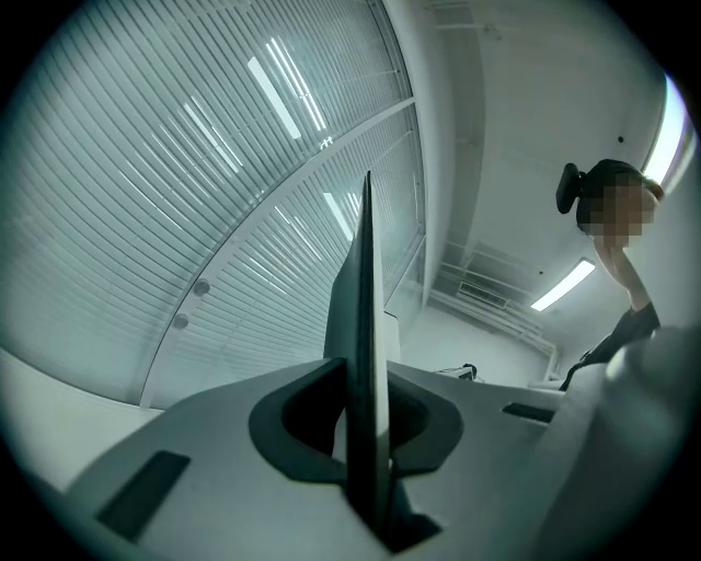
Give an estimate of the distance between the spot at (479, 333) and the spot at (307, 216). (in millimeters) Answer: Measured point to point, the spot at (479, 333) and the spot at (307, 216) are 4226 millimeters apart.
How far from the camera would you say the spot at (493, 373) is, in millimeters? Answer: Seen from the camera, the spot at (493, 373) lies at a depth of 2597 millimeters.
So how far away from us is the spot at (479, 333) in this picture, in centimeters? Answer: The estimated depth of the spot at (479, 333) from the camera is 309.7 centimeters.
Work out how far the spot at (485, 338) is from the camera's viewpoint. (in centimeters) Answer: In camera coordinates, the spot at (485, 338) has a depth of 302.2 centimeters.
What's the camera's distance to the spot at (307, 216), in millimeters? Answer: From the viewpoint of this photo, the spot at (307, 216) is 539 millimeters away.
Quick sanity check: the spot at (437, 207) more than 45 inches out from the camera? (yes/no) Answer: yes
